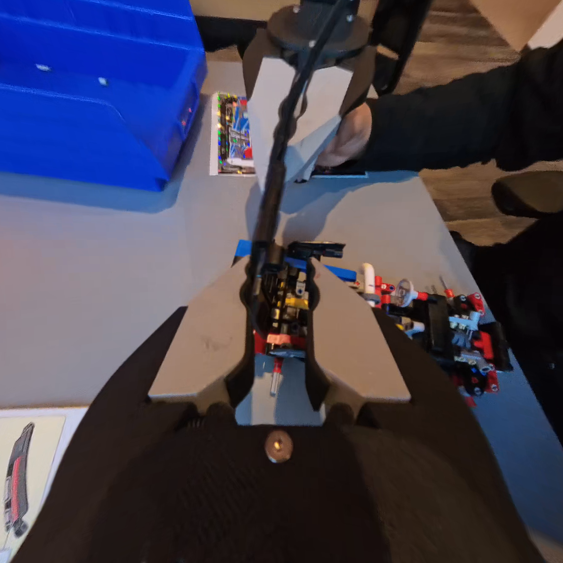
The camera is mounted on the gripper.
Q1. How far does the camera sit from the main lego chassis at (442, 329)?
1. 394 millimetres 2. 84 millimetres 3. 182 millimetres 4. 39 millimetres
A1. 3. 182 millimetres

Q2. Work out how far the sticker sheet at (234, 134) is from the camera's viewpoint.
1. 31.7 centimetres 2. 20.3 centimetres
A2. 1. 31.7 centimetres

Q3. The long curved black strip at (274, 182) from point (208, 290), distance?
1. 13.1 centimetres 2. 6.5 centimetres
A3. 2. 6.5 centimetres

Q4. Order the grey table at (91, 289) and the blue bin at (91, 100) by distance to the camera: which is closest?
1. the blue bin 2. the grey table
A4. 1. the blue bin

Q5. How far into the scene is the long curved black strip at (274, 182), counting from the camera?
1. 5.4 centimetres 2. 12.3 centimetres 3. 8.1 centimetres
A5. 2. 12.3 centimetres

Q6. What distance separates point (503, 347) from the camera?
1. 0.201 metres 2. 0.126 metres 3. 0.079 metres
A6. 1. 0.201 metres

